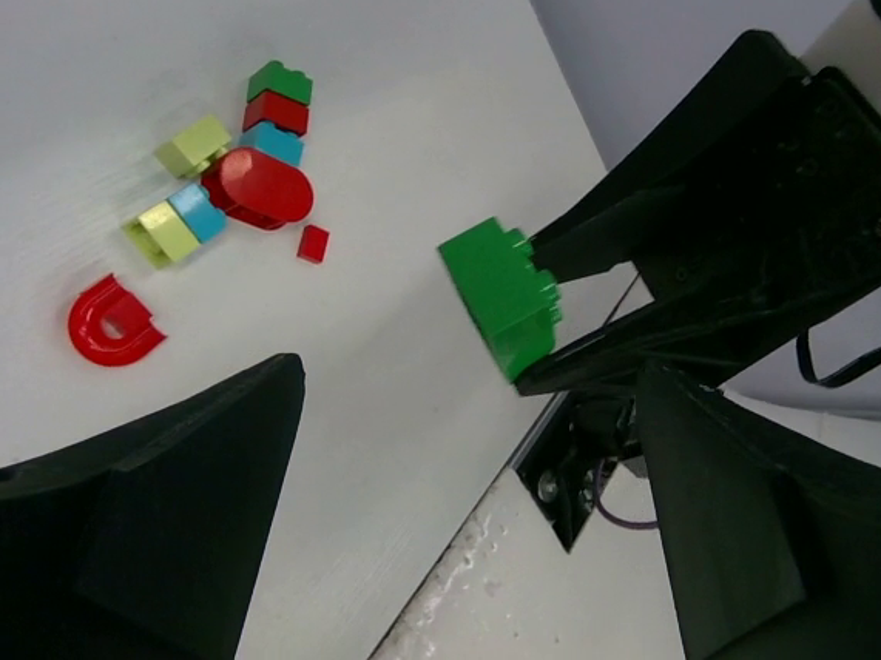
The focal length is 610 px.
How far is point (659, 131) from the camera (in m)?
0.196
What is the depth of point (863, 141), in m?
0.170
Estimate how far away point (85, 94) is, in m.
0.340
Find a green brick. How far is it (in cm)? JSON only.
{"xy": [509, 298], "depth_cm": 16.1}
